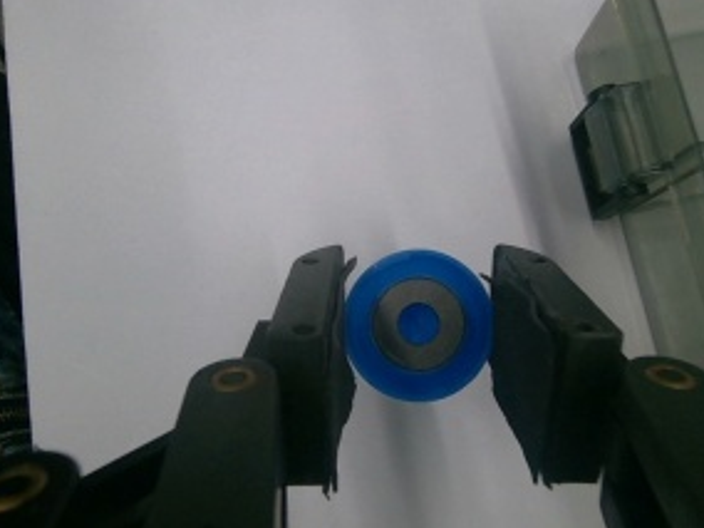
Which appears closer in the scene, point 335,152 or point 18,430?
point 335,152

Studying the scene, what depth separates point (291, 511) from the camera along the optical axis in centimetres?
13.5

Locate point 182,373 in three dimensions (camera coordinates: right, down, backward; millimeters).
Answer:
(-44, 28, -141)

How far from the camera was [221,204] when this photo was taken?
0.147 m

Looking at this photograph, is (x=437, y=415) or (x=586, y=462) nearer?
(x=586, y=462)

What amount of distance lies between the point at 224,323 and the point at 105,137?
6.3 cm

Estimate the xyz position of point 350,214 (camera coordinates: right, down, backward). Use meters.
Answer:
(0.000, -0.013, -0.145)

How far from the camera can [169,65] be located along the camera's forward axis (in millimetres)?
154

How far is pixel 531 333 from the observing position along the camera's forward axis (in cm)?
7.5

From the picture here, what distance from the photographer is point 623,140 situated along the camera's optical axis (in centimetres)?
11.4

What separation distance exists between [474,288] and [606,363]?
2.5 centimetres

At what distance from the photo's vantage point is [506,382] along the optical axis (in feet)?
0.282

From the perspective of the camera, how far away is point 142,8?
15.8 centimetres

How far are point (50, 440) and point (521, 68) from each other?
0.160 m

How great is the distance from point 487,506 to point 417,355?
0.067 meters

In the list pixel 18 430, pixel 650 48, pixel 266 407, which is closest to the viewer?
pixel 266 407

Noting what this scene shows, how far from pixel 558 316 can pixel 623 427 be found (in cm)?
1.5

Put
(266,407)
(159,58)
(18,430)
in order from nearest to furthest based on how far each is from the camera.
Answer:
(266,407)
(159,58)
(18,430)

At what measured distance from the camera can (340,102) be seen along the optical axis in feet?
0.494

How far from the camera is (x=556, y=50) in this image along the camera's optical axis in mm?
150

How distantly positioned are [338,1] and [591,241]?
99 mm

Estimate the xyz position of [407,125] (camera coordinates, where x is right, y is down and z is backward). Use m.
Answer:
(0.016, -0.039, -0.149)

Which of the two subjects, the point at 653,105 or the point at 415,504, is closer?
the point at 653,105
